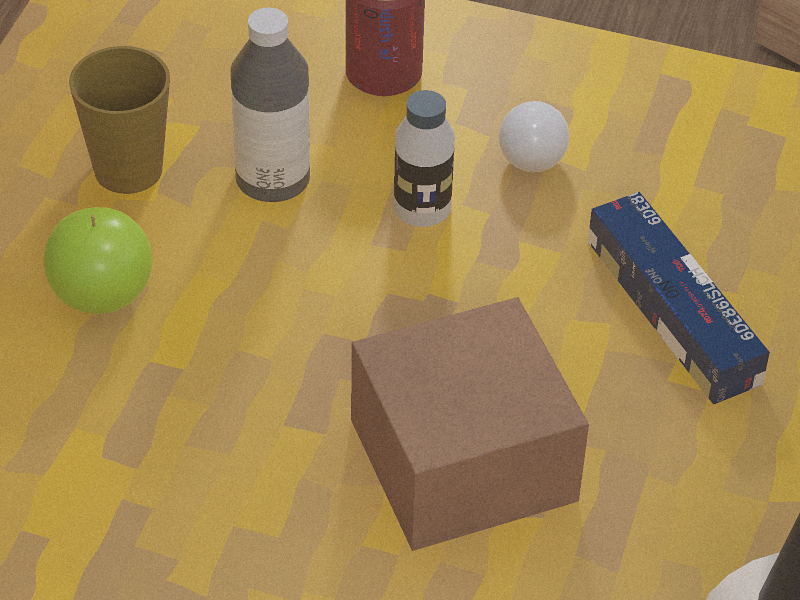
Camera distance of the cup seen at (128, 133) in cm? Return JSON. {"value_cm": 171}
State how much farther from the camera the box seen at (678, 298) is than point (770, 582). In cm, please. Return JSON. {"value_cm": 39}
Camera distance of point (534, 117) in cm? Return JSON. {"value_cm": 176}
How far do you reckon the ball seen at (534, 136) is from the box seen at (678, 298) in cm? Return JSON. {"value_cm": 19}
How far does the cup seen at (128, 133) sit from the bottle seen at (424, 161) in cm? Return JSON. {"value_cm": 23}
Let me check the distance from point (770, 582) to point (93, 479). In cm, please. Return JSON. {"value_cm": 53}
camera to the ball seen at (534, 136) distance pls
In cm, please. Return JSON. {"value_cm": 175}
